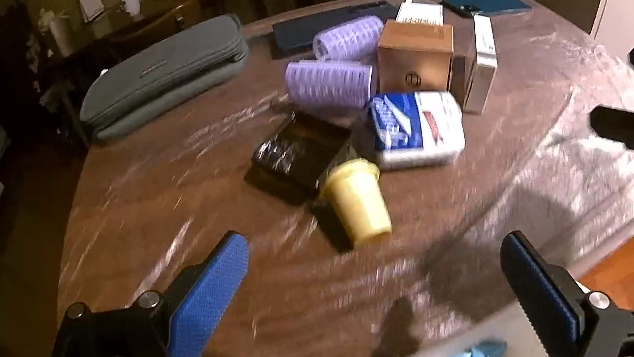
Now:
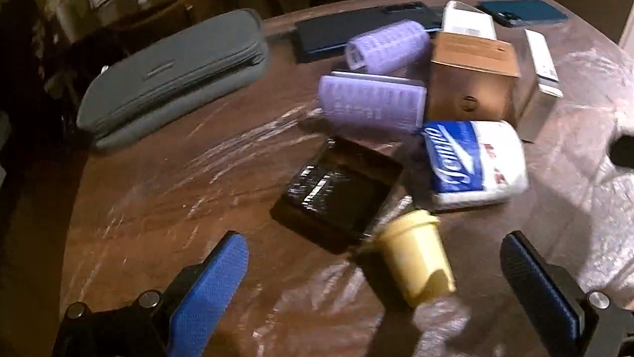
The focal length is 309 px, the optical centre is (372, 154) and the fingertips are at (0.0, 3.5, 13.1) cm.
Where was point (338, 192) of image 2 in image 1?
[299, 157]
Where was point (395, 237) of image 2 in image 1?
[336, 182]
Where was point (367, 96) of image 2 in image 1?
[324, 77]
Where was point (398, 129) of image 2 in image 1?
[353, 105]
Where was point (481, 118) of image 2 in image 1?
[425, 91]
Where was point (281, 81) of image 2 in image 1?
[258, 74]
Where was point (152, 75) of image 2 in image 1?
[147, 73]
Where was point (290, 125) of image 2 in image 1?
[263, 108]
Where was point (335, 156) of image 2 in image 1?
[298, 130]
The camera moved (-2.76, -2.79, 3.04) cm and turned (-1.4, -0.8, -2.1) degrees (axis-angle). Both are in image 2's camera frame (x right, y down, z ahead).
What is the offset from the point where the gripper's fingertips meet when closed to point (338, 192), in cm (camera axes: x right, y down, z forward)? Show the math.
Match in image 1: (299, 157)
Lens distortion: small
Corrected for the turn = (299, 157) rotated by (1.4, 0.8, 2.1) degrees = (304, 147)
Parallax in y = 147 - 192 = -45 px
Pixels from centre = 147 - 154 = -7 px
Depth = (focal length · move down - pixels from centre · move ahead) / parallax = (309 · (-2.79) - (-7) · 3.04) / (-45) = (-862.11 - (-21.28)) / (-45) = -840.83 / (-45) = 18.7 cm
Right of the camera = (x - centre x) · depth / focal length = (338 - 372) · 18.7 / 309 = -2.1 cm
Down from the camera = (y - centre y) · depth / focal length = (192 - 154) · 18.7 / 309 = 2.3 cm
From the fingertips = (right, down, depth) - fingertips = (-2.1, 2.3, 18.7) - (0.0, 3.5, 13.1) = (-2.1, -1.2, 5.6) cm
Would the fingertips close on that exact spot? no
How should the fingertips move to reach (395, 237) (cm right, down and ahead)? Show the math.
Match in image 1: (336, 182)
Lens distortion: small
Corrected for the turn = (336, 182) rotated by (1.4, 0.8, 2.1) degrees = (340, 173)
Parallax in y = 173 - 237 = -64 px
Pixels from centre = 173 - 154 = 19 px
Depth = (focal length · move down - pixels from centre · move ahead) / parallax = (309 · (-2.79) - 19 · 3.04) / (-64) = (-862.11 - 57.76) / (-64) = -919.87 / (-64) = 14.4 cm
Right of the camera = (x - centre x) · depth / focal length = (395 - 372) · 14.4 / 309 = 1.1 cm
Down from the camera = (y - centre y) · depth / focal length = (237 - 154) · 14.4 / 309 = 3.9 cm
From the fingertips = (right, down, depth) - fingertips = (1.1, 3.9, 14.4) - (0.0, 3.5, 13.1) = (1.1, 0.4, 1.3) cm
Would the fingertips close on that exact spot? maybe
